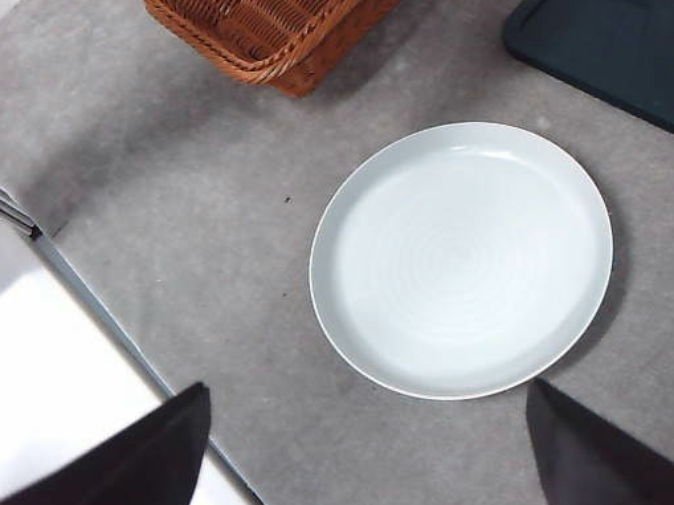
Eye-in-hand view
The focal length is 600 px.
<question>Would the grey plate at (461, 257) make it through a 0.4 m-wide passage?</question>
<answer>yes</answer>
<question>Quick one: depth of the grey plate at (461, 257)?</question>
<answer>377 mm</answer>
